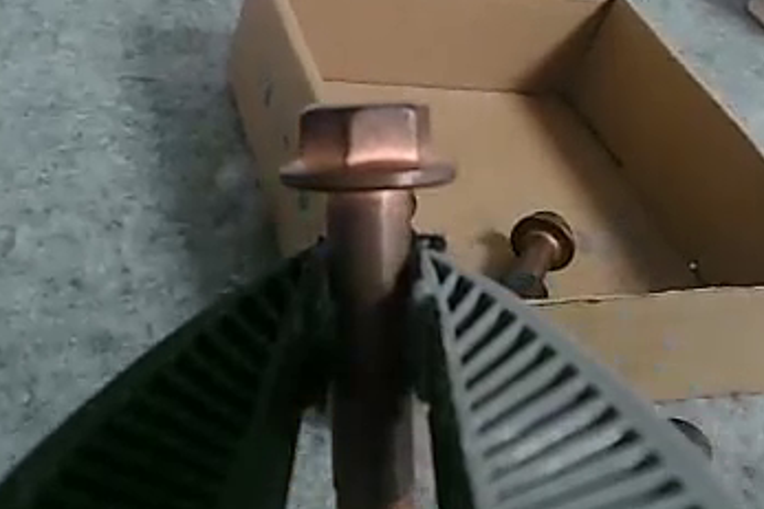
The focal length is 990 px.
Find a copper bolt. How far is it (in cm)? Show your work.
Pixel: (542, 239)
Edges: (514, 251), (571, 261)
Size in the image = √((571 − 514)² + (261 − 251)²) = 58 px
Real size ≈ 1.9 cm
Depth = focal length × real size ÷ size in the image = 990 × 1.9 ÷ 58 = 32.4 cm
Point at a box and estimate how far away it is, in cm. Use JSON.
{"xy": [591, 71], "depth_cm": 40.7}
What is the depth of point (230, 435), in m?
0.095
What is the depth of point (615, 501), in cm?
8.1
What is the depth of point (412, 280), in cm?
11.6
